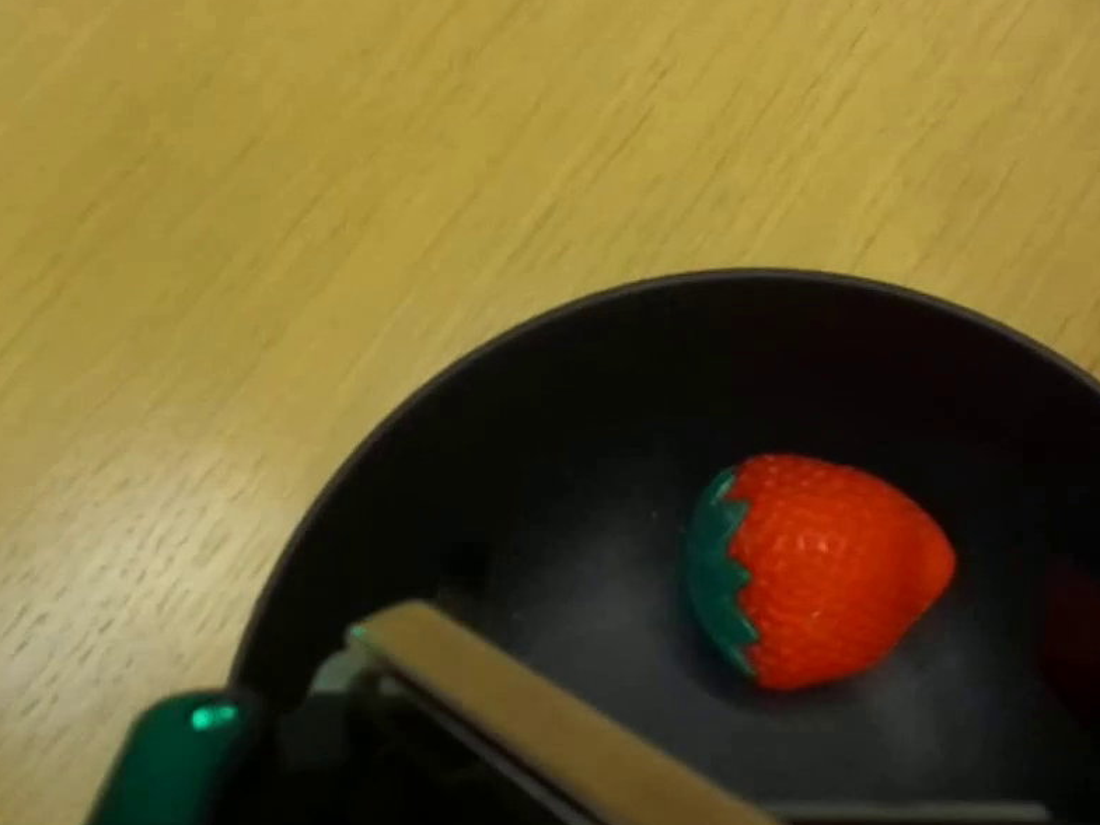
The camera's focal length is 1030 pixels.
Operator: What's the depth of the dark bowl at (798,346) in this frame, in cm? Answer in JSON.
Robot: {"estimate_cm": 18.5}
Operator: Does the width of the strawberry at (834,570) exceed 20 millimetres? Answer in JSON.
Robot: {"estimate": true}
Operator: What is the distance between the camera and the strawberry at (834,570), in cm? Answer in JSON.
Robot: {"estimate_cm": 19.0}
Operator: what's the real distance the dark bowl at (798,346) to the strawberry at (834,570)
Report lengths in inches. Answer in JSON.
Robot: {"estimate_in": 1.7}
